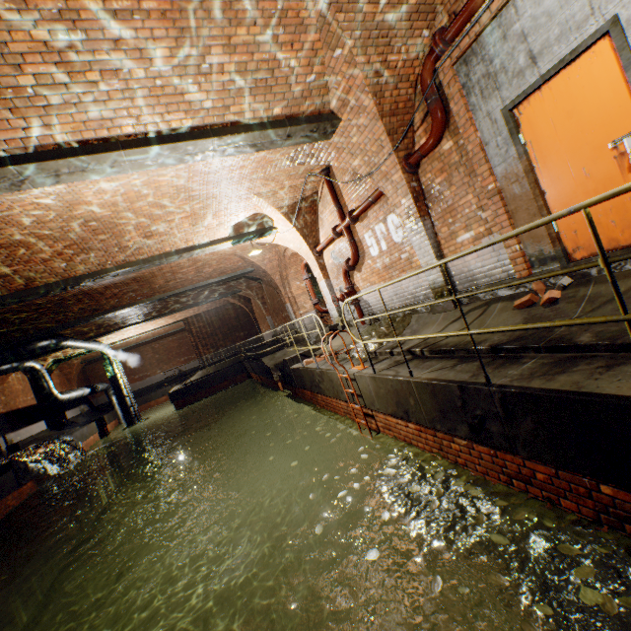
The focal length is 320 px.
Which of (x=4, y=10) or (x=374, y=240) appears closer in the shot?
(x=4, y=10)

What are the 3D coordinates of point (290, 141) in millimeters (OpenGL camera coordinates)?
(-446, 3085, -5594)

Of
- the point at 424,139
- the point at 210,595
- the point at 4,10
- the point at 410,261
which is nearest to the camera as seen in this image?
the point at 4,10

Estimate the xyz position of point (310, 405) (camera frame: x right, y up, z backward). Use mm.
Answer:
(-161, -2683, -9383)

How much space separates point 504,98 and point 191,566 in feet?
49.5

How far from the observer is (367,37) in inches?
171

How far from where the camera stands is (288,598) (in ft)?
26.2

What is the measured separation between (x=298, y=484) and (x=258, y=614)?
4.58m

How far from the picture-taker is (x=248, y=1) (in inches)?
137

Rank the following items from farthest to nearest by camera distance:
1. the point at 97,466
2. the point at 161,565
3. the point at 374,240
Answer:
the point at 97,466, the point at 161,565, the point at 374,240

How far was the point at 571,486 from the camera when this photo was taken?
2.71 meters

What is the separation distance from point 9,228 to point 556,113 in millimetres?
8721

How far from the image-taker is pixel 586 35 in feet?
10.6

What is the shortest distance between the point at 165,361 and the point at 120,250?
2576cm

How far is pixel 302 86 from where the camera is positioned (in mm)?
4766

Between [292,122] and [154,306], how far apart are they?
46.5 feet

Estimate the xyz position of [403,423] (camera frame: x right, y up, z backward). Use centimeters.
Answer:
(138, -169, -493)

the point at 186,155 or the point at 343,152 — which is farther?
the point at 343,152

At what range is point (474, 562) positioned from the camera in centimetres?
450

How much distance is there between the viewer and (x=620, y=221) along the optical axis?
3.52 meters

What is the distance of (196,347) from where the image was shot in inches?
899

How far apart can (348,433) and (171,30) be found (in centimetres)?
750

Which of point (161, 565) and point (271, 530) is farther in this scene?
point (161, 565)
